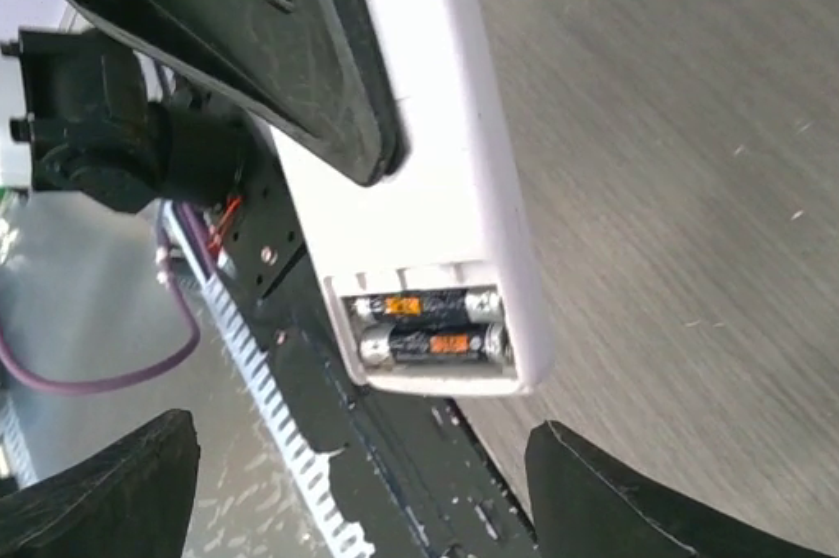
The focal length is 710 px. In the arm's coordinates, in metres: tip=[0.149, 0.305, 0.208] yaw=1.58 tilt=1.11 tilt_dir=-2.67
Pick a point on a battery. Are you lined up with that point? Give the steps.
Battery: at (465, 343)
Where the gripper would land if lowered straight down: (683, 404)
Error right in the picture ≈ 0.013 m, after correcting for the viewing angle (in raw pixels, the point is left of the landing spot)
Error up in the picture ≈ 0.017 m
Picture right, in the arm's axes = (cos(yaw), sin(yaw)) = (cos(1.58), sin(1.58)) = (-0.009, 1.000)
Picture up, in the arm's axes = (-sin(yaw), cos(yaw)) = (-1.000, -0.009)
Move = error right × picture right + error up × picture up = 0.013 × (-0.009, 1.000) + 0.017 × (-1.000, -0.009) = (-0.017, 0.013) m
Target = tip + move = (0.149, 0.305) + (-0.017, 0.013) = (0.132, 0.318) m
Distance to move = √((-0.017)² + 0.013²) = 0.021 m
Lined up (within 0.02 m)? 0.021 ≥ 0.02, so no
